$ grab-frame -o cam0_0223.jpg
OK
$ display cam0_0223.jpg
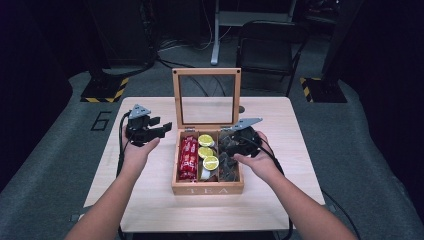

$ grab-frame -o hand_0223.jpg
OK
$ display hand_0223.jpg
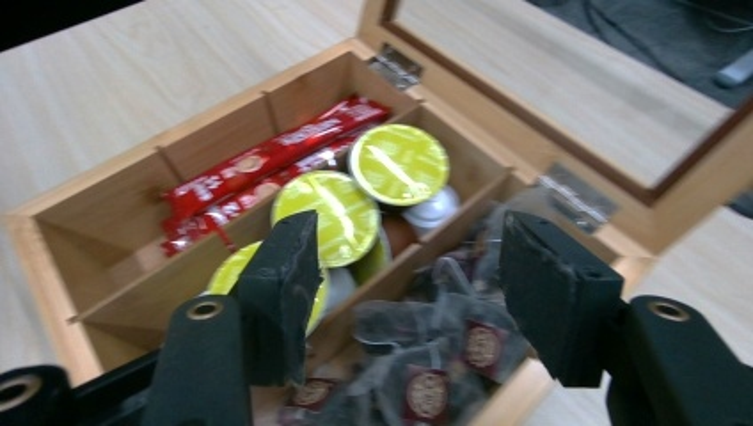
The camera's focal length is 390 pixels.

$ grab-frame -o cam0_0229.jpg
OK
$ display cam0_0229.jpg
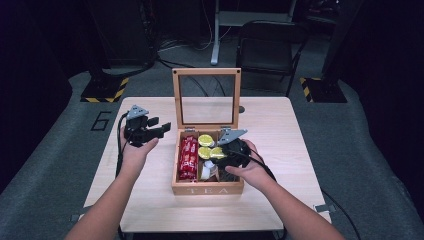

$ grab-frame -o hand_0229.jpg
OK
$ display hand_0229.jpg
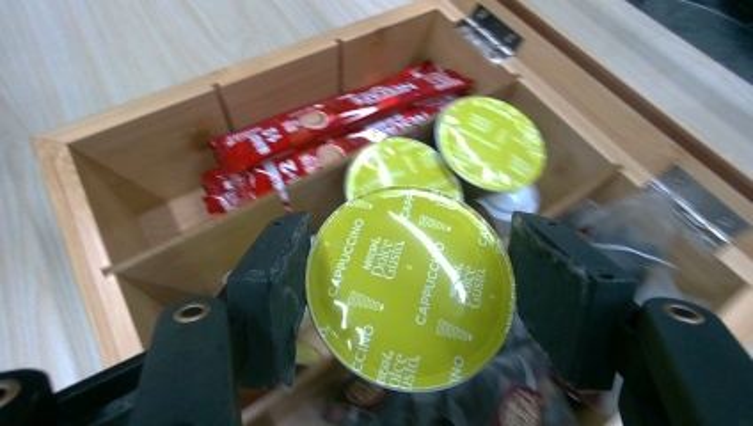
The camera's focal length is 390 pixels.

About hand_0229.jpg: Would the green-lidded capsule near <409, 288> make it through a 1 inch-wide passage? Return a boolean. False
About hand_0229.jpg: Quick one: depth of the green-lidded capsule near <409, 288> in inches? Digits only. 3.2
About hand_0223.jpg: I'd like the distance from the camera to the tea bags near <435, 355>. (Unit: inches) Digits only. 6.4
